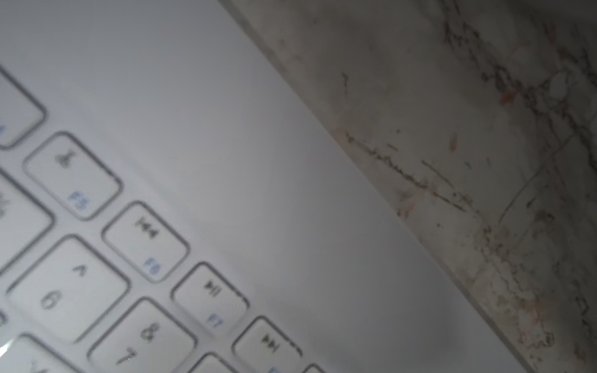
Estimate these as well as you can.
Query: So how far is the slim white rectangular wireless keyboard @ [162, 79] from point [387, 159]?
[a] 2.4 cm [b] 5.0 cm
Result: b
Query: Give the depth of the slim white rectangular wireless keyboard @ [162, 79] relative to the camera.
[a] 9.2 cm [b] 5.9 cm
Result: a
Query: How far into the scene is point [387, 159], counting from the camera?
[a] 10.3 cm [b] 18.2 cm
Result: a
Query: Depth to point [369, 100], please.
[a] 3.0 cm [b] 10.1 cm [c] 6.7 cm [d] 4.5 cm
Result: b
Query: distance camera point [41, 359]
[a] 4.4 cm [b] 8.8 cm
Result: b
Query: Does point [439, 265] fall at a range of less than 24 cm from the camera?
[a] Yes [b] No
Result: a
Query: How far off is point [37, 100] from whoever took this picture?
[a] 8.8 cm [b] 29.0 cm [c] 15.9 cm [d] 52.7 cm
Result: a
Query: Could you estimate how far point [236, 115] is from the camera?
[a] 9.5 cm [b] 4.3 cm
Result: a
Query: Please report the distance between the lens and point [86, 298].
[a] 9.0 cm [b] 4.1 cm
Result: a
